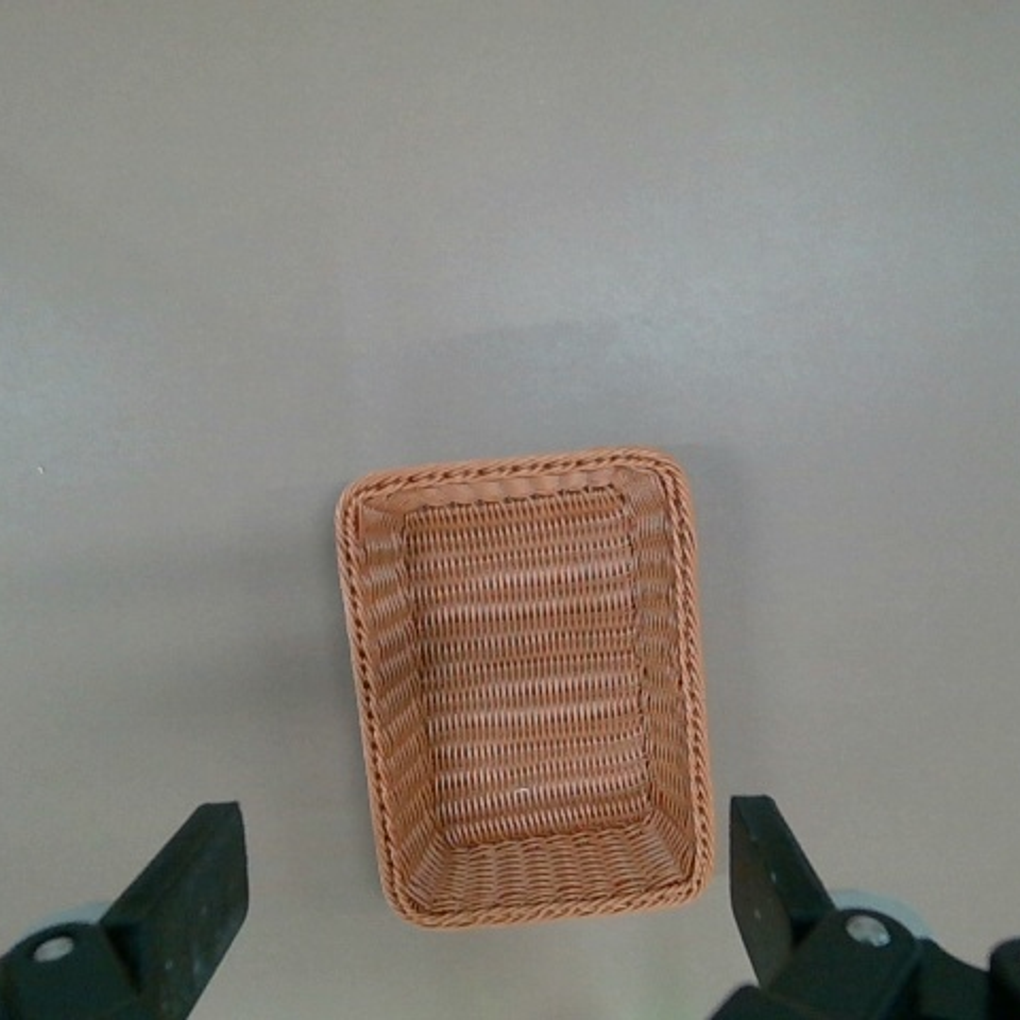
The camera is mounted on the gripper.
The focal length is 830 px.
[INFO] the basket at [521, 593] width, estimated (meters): 0.240
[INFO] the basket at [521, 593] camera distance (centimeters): 63.1
